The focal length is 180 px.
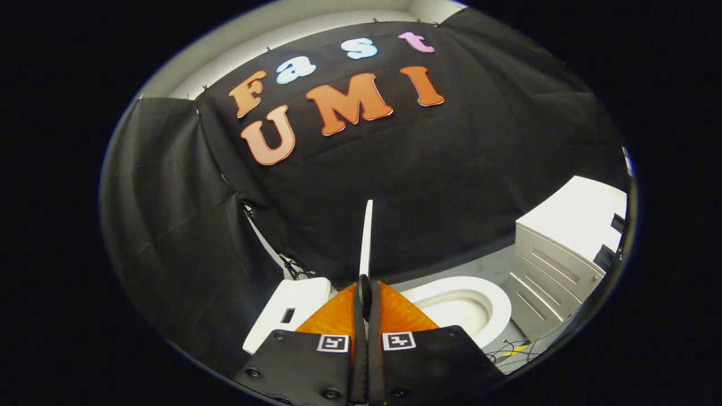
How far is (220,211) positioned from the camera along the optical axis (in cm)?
87.6

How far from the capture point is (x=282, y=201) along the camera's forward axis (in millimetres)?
1113

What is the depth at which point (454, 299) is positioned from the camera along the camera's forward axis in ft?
1.924

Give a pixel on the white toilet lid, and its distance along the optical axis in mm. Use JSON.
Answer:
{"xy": [302, 298], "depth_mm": 516}

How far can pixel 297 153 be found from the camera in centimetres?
96.0

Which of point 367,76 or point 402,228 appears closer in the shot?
point 367,76

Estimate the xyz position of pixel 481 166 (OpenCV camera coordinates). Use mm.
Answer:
(738, -292, 961)

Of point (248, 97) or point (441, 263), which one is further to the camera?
point (441, 263)

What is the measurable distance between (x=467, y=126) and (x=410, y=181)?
0.546 m

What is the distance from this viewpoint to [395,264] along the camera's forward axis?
1.350 metres

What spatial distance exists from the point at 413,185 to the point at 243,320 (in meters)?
1.436

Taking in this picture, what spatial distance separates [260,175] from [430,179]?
108.2 cm

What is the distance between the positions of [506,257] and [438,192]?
39.83 inches

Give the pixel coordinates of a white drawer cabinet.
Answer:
(560, 252)

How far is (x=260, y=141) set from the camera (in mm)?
891

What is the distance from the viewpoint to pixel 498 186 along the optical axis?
100.2cm

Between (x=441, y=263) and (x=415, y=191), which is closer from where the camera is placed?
(x=415, y=191)

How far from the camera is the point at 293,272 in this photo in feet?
4.766

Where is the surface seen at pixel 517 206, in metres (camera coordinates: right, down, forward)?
(1.168, 0.001, 1.033)
